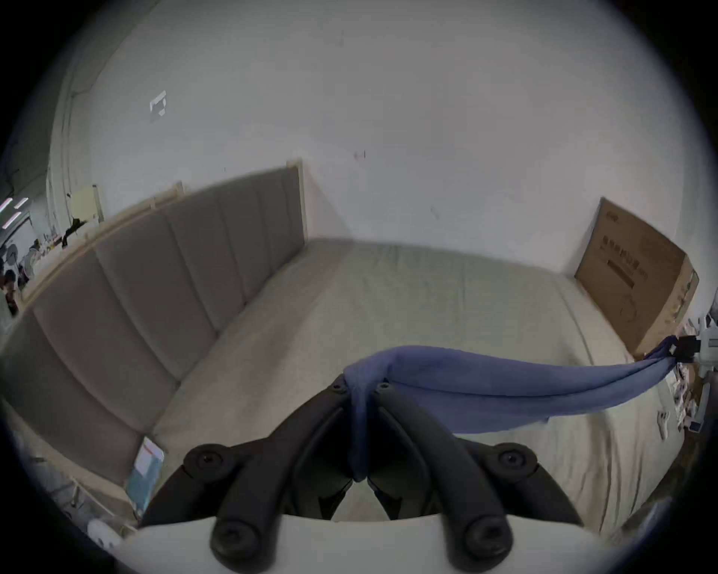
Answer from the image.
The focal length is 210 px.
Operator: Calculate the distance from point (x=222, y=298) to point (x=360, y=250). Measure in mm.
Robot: My estimate is 545 mm.
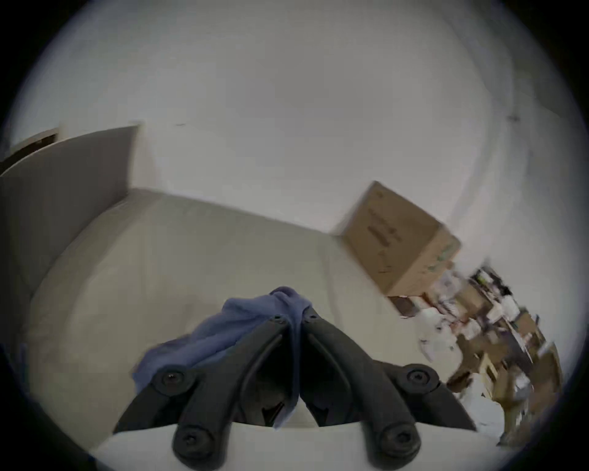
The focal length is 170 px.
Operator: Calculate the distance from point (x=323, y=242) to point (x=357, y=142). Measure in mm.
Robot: My estimate is 667 mm.
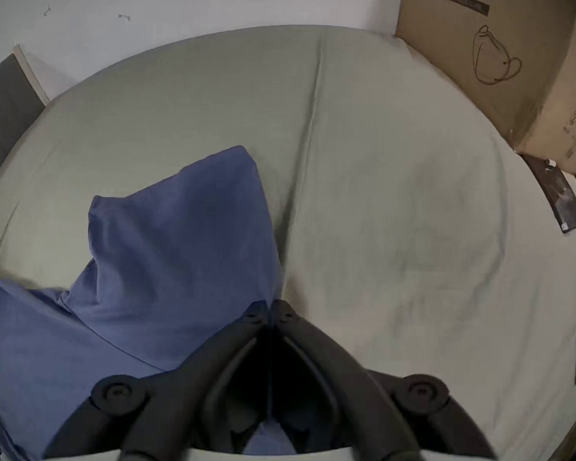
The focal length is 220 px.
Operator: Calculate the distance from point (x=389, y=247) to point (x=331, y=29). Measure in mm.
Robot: My estimate is 646 mm.
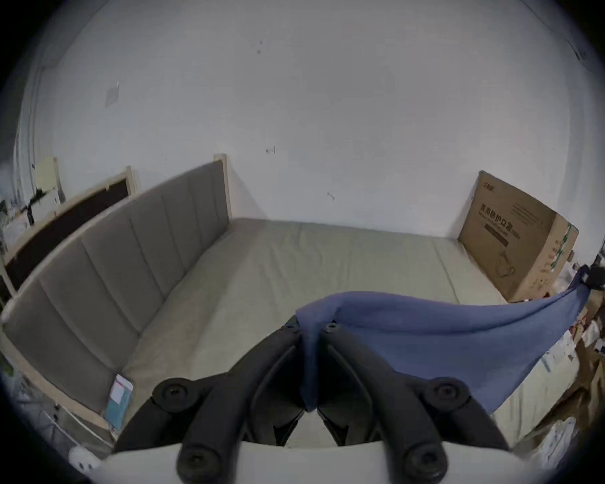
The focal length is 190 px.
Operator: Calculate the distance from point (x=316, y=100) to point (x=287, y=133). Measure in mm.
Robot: My estimate is 218 mm.
